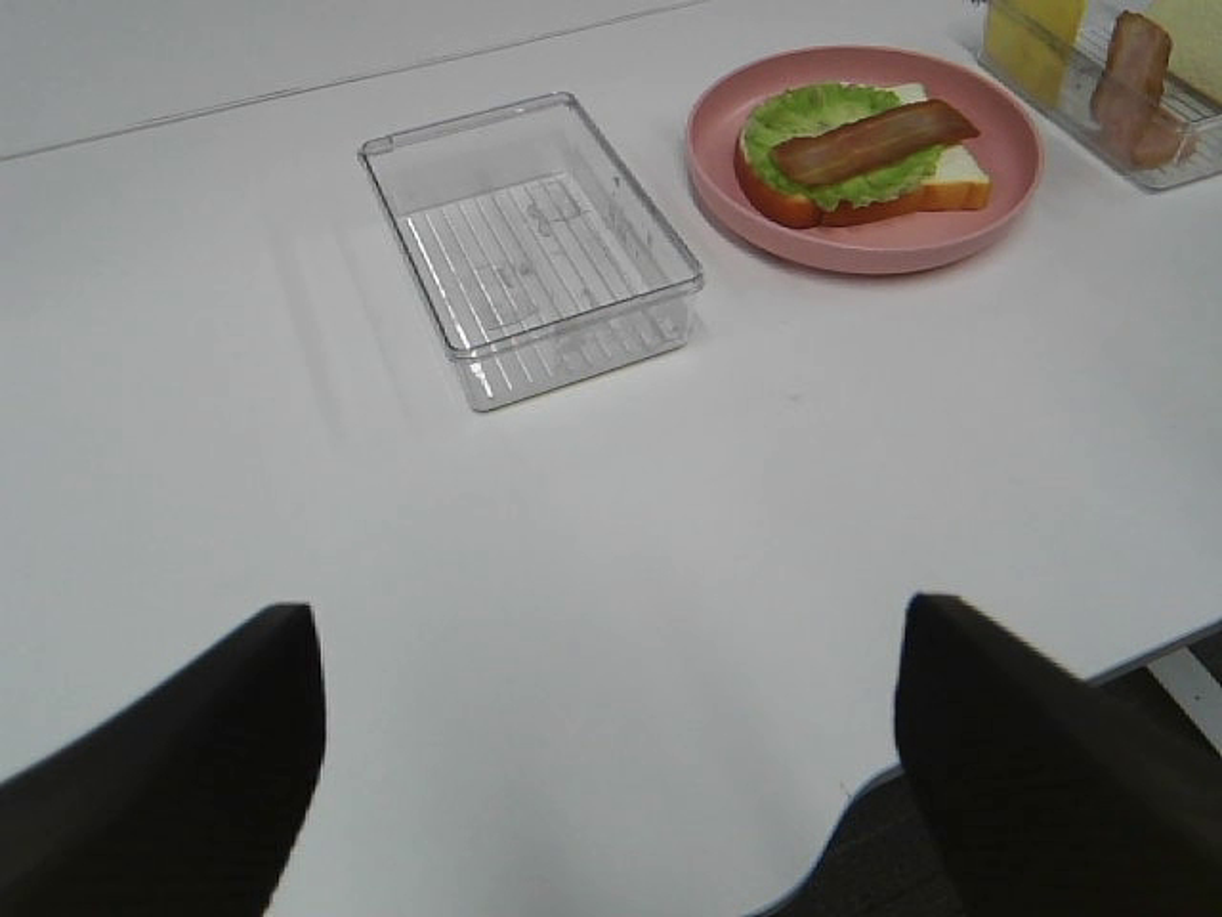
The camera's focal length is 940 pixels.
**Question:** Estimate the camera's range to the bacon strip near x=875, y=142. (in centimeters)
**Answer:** 55.7

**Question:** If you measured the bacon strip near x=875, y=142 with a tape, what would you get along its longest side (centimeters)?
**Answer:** 12.1

